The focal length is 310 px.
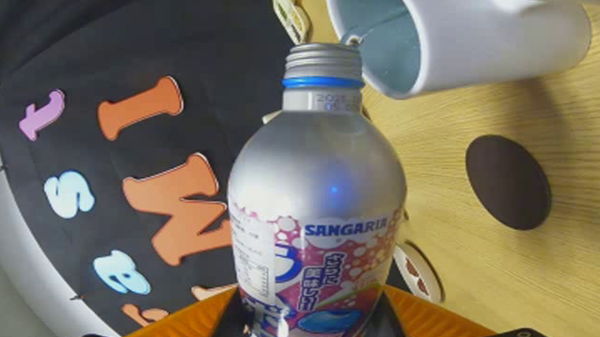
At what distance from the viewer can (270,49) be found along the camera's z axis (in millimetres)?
828

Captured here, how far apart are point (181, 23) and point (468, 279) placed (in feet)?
3.173

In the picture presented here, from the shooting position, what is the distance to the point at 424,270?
1.671ft

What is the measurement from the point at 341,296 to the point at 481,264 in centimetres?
30.3

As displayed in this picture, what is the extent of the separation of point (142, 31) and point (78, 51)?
0.241 m

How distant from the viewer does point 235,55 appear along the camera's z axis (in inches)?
32.34

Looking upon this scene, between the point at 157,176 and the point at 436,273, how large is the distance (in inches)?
32.09

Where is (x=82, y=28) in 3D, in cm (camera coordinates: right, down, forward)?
(-68.8, -52.6, 69.7)

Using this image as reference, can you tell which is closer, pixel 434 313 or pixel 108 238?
pixel 434 313

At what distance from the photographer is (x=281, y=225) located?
0.090m

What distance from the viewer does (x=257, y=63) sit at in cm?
83.7

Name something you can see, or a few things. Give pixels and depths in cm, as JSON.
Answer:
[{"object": "dark round coaster", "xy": [509, 181], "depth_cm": 20.3}, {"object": "silver metal bottle", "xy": [316, 208], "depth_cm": 8.8}, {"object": "white ceramic cup", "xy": [469, 26], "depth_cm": 7.6}]

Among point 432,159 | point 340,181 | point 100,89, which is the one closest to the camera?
point 340,181

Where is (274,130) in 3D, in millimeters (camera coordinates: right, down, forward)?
(-8, -14, 100)

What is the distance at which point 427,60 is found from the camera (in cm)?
8.3

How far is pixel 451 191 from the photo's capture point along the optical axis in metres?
0.320

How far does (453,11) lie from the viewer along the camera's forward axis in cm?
7.4
